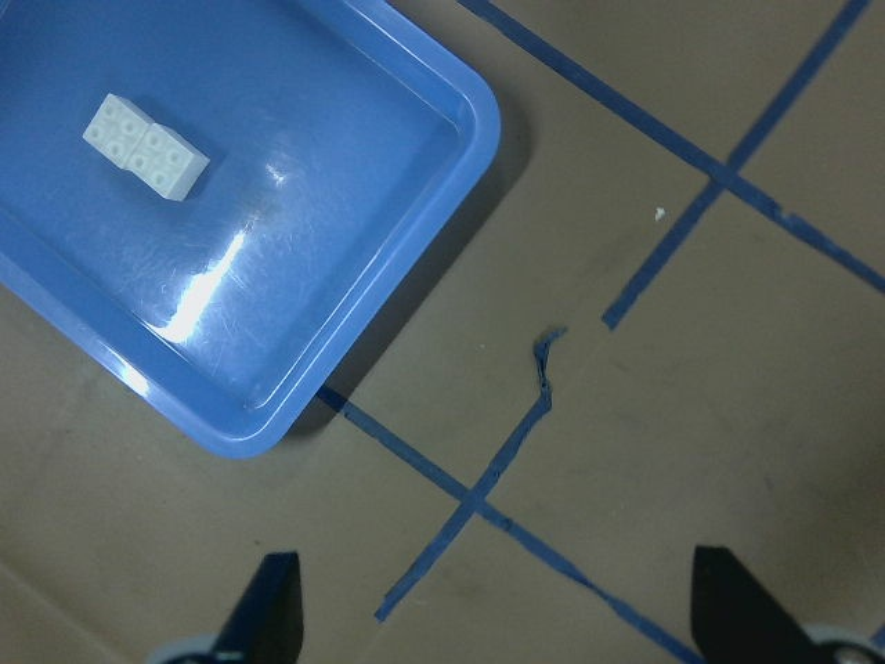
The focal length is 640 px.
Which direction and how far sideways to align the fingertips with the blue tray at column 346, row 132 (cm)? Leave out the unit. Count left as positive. 7.1
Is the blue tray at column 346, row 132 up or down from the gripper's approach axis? up
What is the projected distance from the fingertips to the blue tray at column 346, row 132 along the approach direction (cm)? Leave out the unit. 23.9
